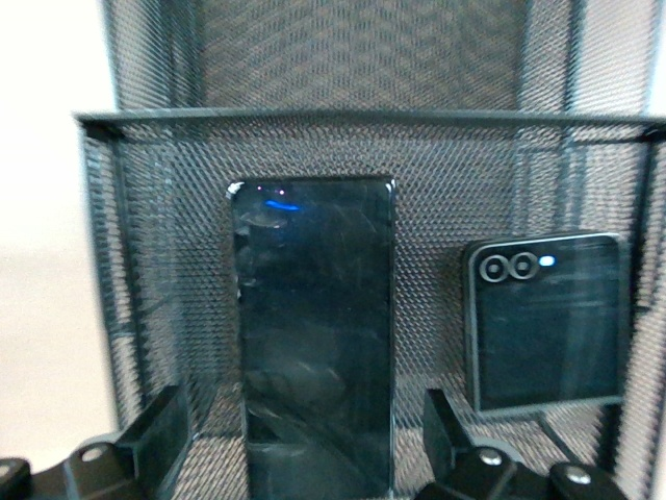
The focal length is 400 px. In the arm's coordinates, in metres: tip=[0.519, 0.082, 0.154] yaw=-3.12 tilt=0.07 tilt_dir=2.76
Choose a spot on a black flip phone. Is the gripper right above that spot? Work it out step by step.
Black flip phone: pixel (545, 324)
Where the gripper would land: (308, 377)
Offset right in the image: about 0.109 m
Offset up in the image: about 0.023 m
Image right, in the arm's axes = (cos(yaw), sin(yaw)) = (cos(-3.12), sin(-3.12)) = (-1.000, -0.022)
Image up, in the arm's axes = (-sin(yaw), cos(yaw)) = (0.022, -1.000)
Move = offset right * image right + offset up * image up = 0.109 * (-1.000, -0.022) + 0.023 * (0.022, -1.000) = (-0.108, -0.025) m
New position = tip + move = (0.519, 0.082) + (-0.108, -0.025) = (0.411, 0.057) m
Distance to move = sqrt((-0.108)^2 + (-0.025)^2) = 0.111 m
Lined up (within 0.02 m)? 0.111 >= 0.02, so no
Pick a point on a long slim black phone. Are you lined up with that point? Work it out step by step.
Long slim black phone: pixel (312, 324)
Where the gripper would land: (308, 377)
Offset right in the image: about 0.003 m
Offset up in the image: about 0.026 m
Image right, in the arm's axes = (cos(yaw), sin(yaw)) = (cos(-3.12), sin(-3.12)) = (-1.000, -0.022)
Image up, in the arm's axes = (-sin(yaw), cos(yaw)) = (0.022, -1.000)
Move = offset right * image right + offset up * image up = 0.003 * (-1.000, -0.022) + 0.026 * (0.022, -1.000) = (-0.002, -0.026) m
New position = tip + move = (0.519, 0.082) + (-0.002, -0.026) = (0.517, 0.056) m
Distance to move = sqrt((-0.002)^2 + (-0.026)^2) = 0.026 m
Lined up (within 0.02 m)? 0.026 >= 0.02, so no
